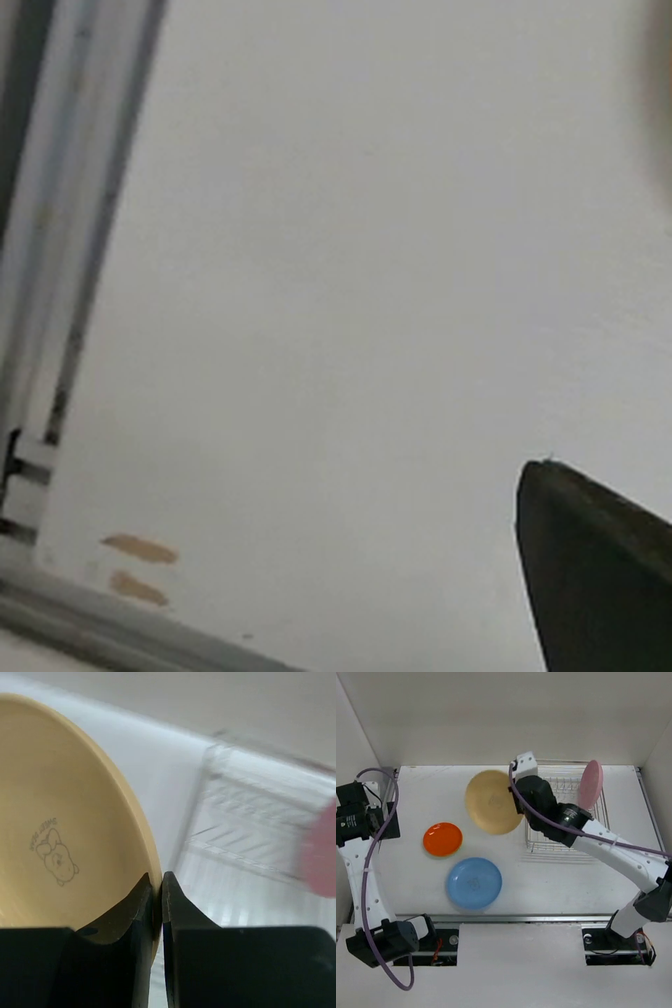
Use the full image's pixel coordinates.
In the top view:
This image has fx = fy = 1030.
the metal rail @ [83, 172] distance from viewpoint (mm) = 420
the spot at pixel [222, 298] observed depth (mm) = 398
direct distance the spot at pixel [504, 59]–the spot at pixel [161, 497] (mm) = 212
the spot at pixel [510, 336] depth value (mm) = 384
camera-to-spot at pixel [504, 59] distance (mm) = 369
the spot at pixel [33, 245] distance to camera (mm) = 438
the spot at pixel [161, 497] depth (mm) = 415
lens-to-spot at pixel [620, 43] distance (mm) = 362
